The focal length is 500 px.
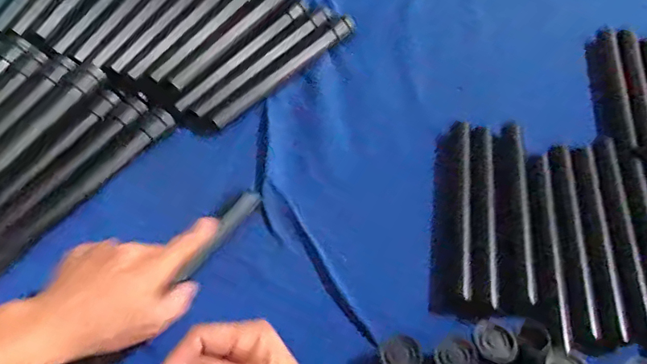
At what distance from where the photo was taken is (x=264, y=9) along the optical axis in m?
0.651

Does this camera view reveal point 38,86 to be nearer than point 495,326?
No

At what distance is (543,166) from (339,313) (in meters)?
0.268

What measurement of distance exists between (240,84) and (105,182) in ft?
0.642

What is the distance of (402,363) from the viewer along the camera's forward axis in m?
0.405

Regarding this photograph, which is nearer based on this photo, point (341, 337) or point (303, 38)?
point (341, 337)

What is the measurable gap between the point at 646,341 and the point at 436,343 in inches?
7.05

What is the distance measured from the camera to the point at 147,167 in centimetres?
54.5

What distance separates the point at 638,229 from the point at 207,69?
51.2 cm

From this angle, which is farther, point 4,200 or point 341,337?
point 4,200

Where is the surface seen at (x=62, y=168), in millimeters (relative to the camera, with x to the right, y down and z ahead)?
(-276, -14, 526)

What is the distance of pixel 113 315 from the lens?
39.9 centimetres

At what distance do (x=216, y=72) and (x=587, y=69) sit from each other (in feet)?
1.593

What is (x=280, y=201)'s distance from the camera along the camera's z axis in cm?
51.4

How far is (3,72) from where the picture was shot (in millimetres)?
569

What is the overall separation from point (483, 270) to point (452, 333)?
74mm

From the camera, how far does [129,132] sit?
560 millimetres

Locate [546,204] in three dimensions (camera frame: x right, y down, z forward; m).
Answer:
(0.228, 0.023, 0.508)

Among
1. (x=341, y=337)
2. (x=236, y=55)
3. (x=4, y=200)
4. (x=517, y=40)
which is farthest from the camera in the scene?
(x=517, y=40)

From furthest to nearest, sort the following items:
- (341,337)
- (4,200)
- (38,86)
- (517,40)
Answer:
1. (517,40)
2. (38,86)
3. (4,200)
4. (341,337)

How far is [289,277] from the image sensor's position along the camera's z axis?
18.89 inches

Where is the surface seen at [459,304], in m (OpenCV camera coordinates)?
(0.122, 0.109, 0.445)

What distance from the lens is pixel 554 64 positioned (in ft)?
2.238
